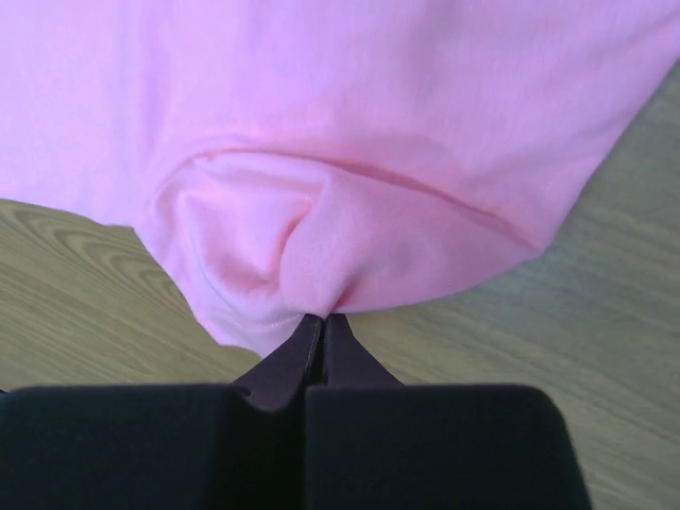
**Can you tell how far the spot at pixel (194, 368) is from the camera in centimetres?**
25.8 centimeters

**Roughly how far is the spot at pixel (463, 71) from the spot at pixel (527, 48) in the actual scene in centimetres?**
2.1 centimeters

**Please tell me the depth of the spot at pixel (463, 71) as seen from the camera. (Unit: centimetres)**
14.4 centimeters

**Tell me the distance from the viewpoint to the spot at pixel (527, 48). (Unit: centimetres)**
13.5 centimeters

**Compare the depth of the spot at pixel (555, 218) and the spot at pixel (581, 28); which is closer to the camera?**
the spot at pixel (581, 28)

**What is the distance between the camera and the spot at pixel (27, 380) in centimetres?**
32.9 centimeters

**Can you tell if the spot at pixel (84, 19) is more than 24 centimeters away from the camera? Write 1 for yes and 0 for no.**
0

